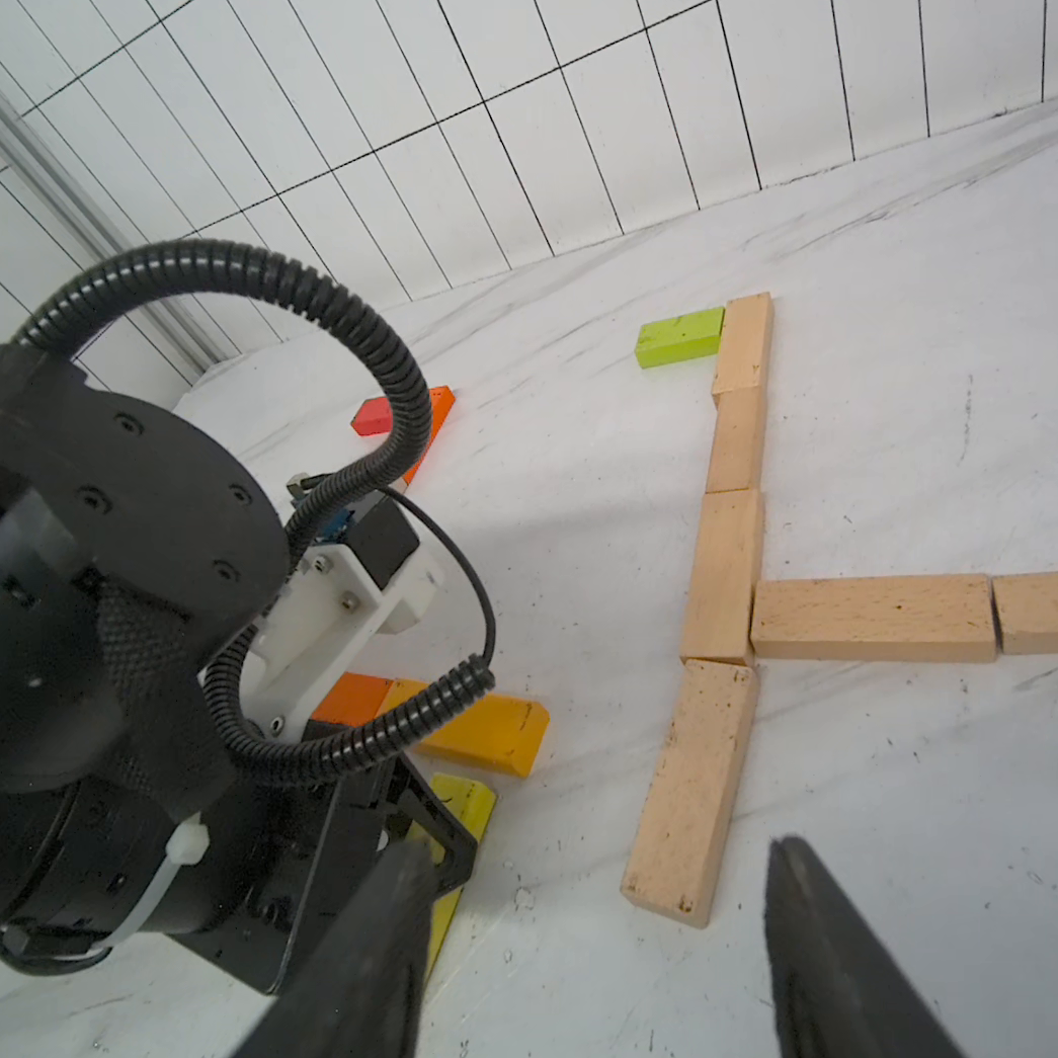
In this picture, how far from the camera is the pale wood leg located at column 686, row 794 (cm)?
25.5 centimetres.
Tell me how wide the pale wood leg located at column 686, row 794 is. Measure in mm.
32 millimetres.
